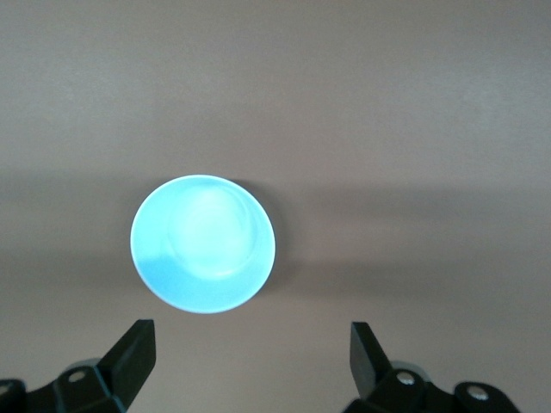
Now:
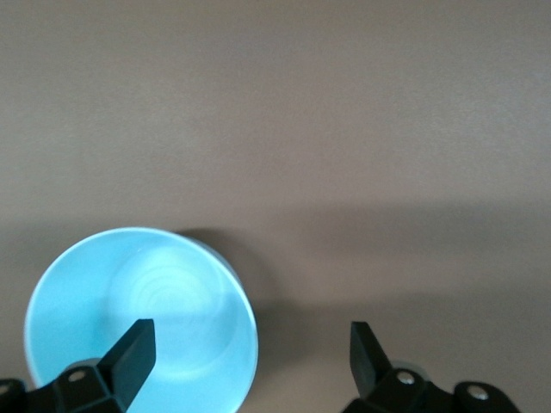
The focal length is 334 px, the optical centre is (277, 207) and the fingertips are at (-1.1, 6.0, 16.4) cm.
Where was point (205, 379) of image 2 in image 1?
[234, 276]
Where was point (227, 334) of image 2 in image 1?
[250, 248]
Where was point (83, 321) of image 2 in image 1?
[158, 241]
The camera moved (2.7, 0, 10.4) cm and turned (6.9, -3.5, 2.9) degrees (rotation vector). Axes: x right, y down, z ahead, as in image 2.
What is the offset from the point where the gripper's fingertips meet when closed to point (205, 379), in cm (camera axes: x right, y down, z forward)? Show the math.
Match in image 1: (234, 276)
Lens distortion: small
Without the rotation = (234, 276) rotated by (-6.9, 3.5, -2.9) degrees = (258, 320)
Disparity in y = 320 − 379 = -59 px
Pixels from centre = 320 − 207 = 113 px
Depth = (focal length × move down − pixels from centre × move ahead) / disparity = (334 × 0 − 113 × 10.4) / (-59) = (0 − 1175.2) / (-59) = -1175.2 / (-59) = 19.9 cm
Right of the camera = (x − centre x) × depth / focal length = (205 − 277) × 19.9 / 334 = -4.3 cm
Down from the camera = (y − centre y) × depth / focal length = (379 − 207) × 19.9 / 334 = 10.2 cm
From the fingertips = (right, down, depth) − fingertips = (-4.3, 10.2, 19.9) − (-1.1, 6.0, 16.4) = (-3.2, 4.2, 3.5) cm
Is that point where the fingertips would close? no
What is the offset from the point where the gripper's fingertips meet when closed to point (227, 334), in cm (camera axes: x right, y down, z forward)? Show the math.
Match in image 1: (250, 248)
Lens distortion: small
Without the rotation = (250, 248) rotated by (-6.9, 3.5, -2.9) degrees = (273, 290)
Disparity in x = 273 − 227 = 46 px
Pixels from centre = 273 − 277 = -4 px
Depth = (focal length × move right − pixels from centre × move ahead) / disparity = (334 × 2.7 − (-4) × 10.4) / 46 = (901.8 − (-41.6)) / 46 = 943.4 / 46 = 20.5 cm
Right of the camera = (x − centre x) × depth / focal length = (227 − 277) × 20.5 / 334 = -3.1 cm
Down from the camera = (y − centre y) × depth / focal length = (334 − 207) × 20.5 / 334 = 7.8 cm
From the fingertips = (right, down, depth) − fingertips = (-3.1, 7.8, 20.5) − (-1.1, 6.0, 16.4) = (-2.0, 1.8, 4.1) cm
Is that point where the fingertips would close? no
